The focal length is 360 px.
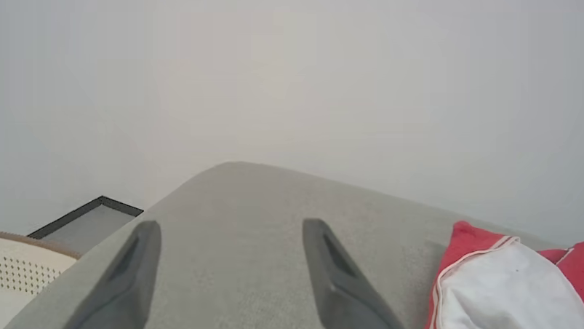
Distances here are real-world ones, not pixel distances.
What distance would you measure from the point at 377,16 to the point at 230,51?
0.29m

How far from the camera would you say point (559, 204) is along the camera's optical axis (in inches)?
28.87

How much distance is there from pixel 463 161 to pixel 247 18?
0.50m

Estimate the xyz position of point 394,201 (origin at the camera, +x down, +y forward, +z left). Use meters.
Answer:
(0.049, 0.492, -0.130)

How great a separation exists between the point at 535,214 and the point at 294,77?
1.746 ft

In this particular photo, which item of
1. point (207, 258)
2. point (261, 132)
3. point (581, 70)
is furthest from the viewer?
point (261, 132)

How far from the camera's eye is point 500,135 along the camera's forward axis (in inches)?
27.82

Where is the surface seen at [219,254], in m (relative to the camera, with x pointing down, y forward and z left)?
(0.090, 0.351, 0.073)

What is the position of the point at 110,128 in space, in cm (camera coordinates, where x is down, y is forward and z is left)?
(-9.9, 91.0, 48.7)

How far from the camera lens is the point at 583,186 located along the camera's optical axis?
0.71 metres

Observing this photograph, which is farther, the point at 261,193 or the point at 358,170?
the point at 358,170

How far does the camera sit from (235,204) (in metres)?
0.44

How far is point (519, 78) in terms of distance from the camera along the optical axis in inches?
25.99

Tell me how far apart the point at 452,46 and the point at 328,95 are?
22.6cm

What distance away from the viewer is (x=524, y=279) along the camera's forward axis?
0.940 ft

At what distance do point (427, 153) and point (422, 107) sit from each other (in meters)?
0.09

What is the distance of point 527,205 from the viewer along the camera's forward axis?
2.444ft

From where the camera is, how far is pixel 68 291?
0.899ft

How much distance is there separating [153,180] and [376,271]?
748 millimetres

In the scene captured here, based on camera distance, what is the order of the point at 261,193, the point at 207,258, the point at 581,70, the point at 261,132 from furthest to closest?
the point at 261,132, the point at 581,70, the point at 261,193, the point at 207,258

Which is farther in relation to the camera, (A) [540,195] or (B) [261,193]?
(A) [540,195]

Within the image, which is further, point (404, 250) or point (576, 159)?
point (576, 159)

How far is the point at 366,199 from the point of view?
1.598ft
